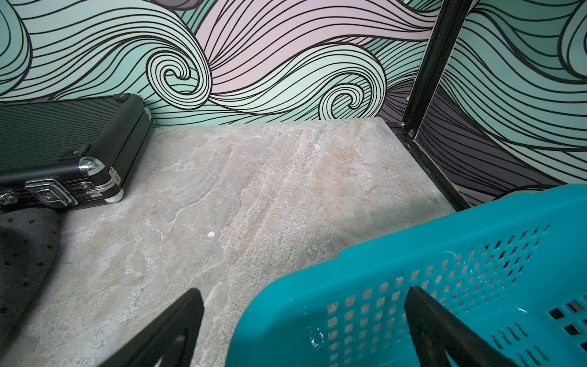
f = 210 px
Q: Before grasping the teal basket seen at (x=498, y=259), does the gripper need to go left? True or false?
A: false
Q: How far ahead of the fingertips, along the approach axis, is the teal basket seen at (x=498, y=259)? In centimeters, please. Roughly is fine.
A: 5 centimeters
